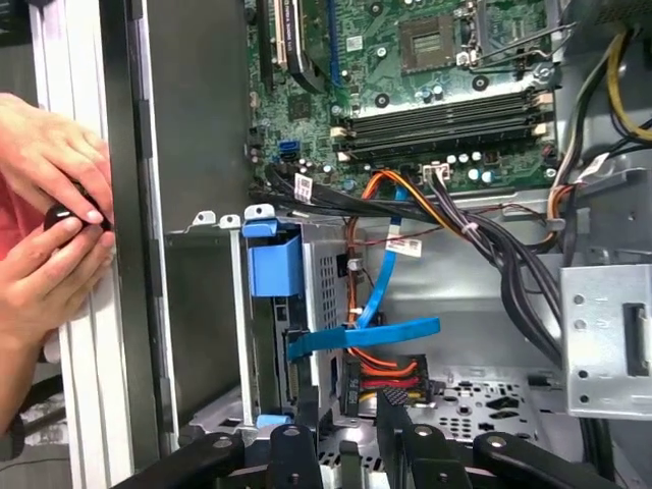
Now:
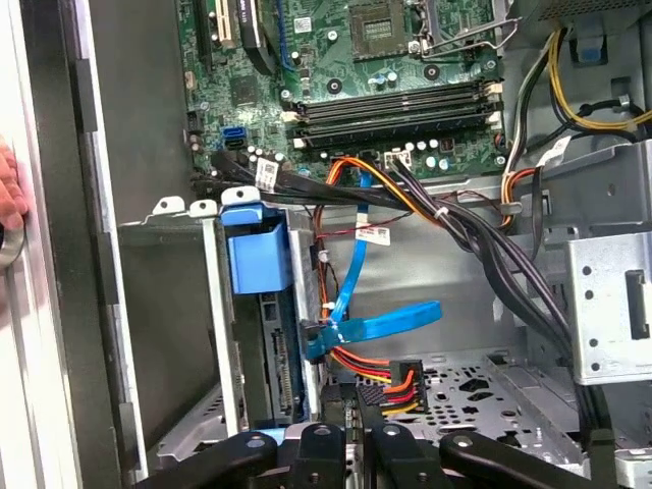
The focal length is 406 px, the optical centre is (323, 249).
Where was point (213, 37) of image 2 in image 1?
[273, 60]
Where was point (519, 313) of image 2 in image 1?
[528, 335]
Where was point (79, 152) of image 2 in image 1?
[138, 175]
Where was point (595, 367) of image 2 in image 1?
[583, 399]
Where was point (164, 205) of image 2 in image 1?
[201, 217]
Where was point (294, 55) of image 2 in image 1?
[344, 73]
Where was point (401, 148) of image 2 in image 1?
[442, 161]
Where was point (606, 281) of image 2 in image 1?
[601, 312]
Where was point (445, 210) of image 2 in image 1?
[474, 225]
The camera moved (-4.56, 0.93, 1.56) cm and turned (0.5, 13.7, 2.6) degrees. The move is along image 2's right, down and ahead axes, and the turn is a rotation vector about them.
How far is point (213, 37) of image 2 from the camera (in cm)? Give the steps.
Match in image 1: (273, 60)
Lens distortion: small
With the camera's turn undone = (273, 60) rotated by (-0.5, -13.7, -2.6) degrees = (161, 57)
Shift in x = 161 - 213 = -52 px
Pixels from centre = 161 - 323 = -162 px
Depth = (focal length * move right - pixels from centre * move ahead) / shift = (406 * (-4.56) - (-162) * 1.56) / (-52) = (-1851.36 - (-252.72)) / (-52) = -1598.64 / (-52) = 30.7 cm
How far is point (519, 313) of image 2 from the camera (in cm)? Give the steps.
Match in image 1: (528, 335)
Lens distortion: small
With the camera's turn undone = (528, 335) rotated by (-0.5, -13.7, -2.6) degrees = (421, 325)
Shift in x = 421 - 519 = -98 px
Pixels from centre = 421 - 323 = 98 px
Depth = (focal length * move right - pixels from centre * move ahead) / shift = (406 * (-4.56) - 98 * 1.56) / (-98) = (-1851.36 - 152.88) / (-98) = -2004.24 / (-98) = 20.5 cm
